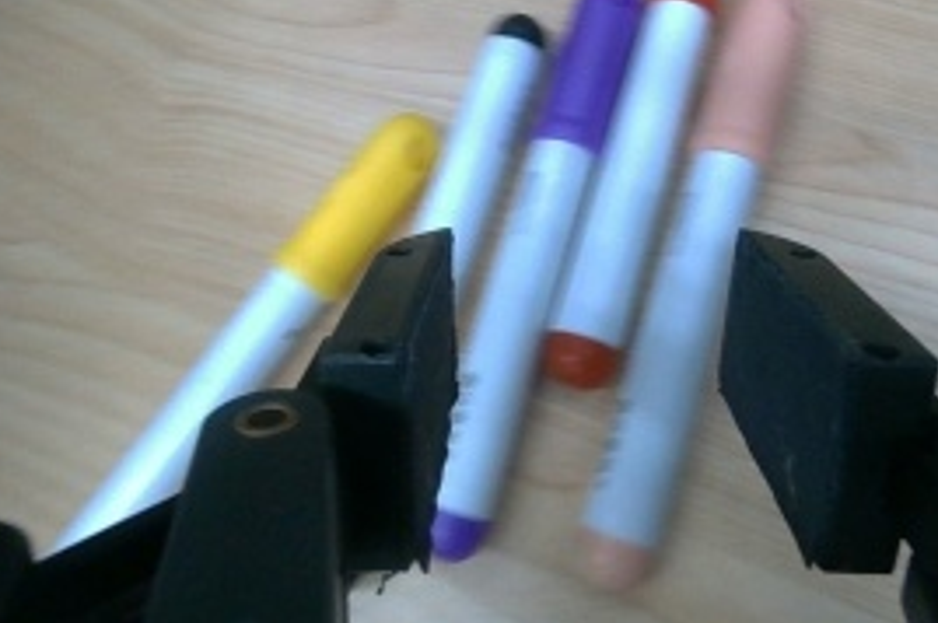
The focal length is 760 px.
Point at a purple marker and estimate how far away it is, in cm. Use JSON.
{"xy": [498, 358], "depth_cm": 15.5}
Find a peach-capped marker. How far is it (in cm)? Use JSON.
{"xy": [635, 491], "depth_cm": 14.3}
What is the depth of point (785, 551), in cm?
14.8
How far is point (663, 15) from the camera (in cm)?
17.2
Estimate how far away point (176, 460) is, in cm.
16.1
